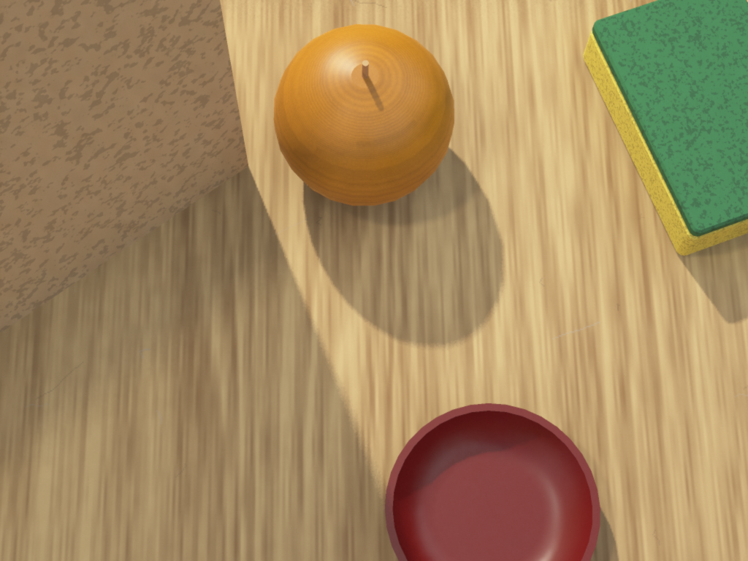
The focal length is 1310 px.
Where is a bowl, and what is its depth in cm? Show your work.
Pixel: (491, 490)
Endpoints: (388, 482), (594, 482)
Size in the image = 594 − 388 = 206 px
True size ≈ 8.0 cm
Distance = focal length × true size ÷ size in the image = 1310 × 8.0 ÷ 206 = 50.9 cm
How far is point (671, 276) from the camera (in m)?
0.556
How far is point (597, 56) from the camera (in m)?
0.570
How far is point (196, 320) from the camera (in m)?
0.546
